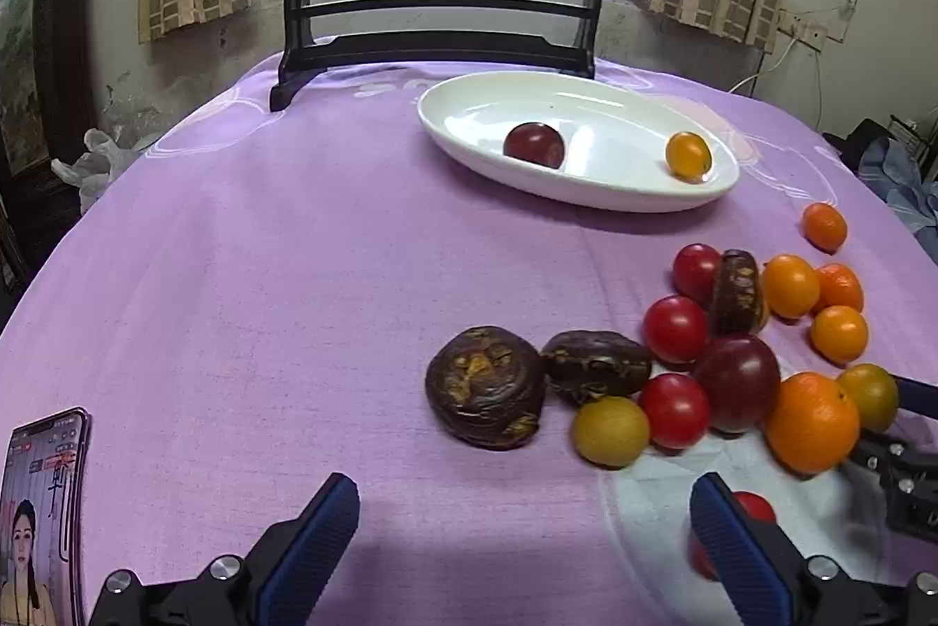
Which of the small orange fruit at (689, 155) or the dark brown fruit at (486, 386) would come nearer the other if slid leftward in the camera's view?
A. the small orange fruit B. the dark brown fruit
A
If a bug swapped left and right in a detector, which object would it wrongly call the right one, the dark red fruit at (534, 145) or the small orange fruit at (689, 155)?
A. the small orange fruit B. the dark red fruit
B
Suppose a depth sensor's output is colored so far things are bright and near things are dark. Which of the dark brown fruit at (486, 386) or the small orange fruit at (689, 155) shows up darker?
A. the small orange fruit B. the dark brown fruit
B
